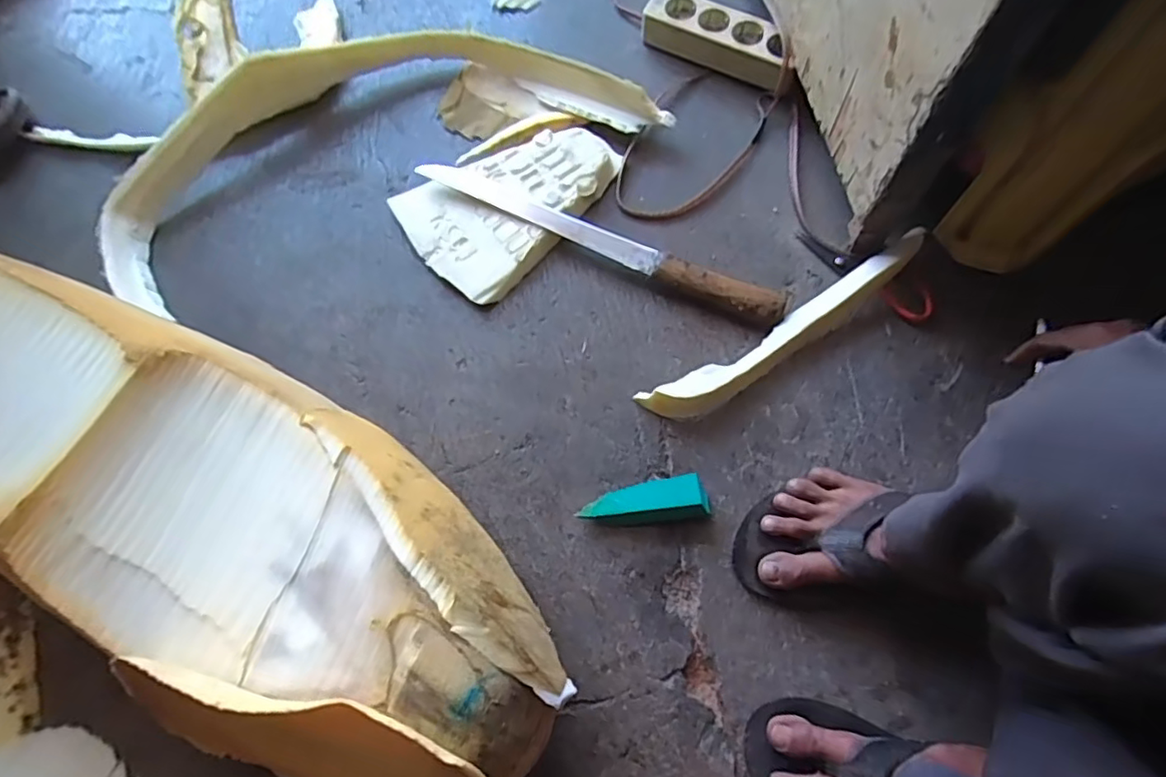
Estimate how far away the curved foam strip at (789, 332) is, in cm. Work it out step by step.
Edges: (641, 406), (925, 238)
Actual span ≈ 35.3 cm
Apparent span = √((925 - 641)² + (406 - 238)²) = 330 px
Focal length ≈ 610 px
Depth = focal length · actual span / apparent span = 610 · 35.3 / 330 = 65.3 cm
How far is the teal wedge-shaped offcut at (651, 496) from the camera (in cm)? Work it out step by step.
Edges: (577, 512), (709, 497)
Actual span ≈ 13.1 cm
Apparent span = √((709 - 577)² + (512 - 497)²) = 133 px
Depth = focal length · actual span / apparent span = 610 · 13.1 / 133 = 60.1 cm
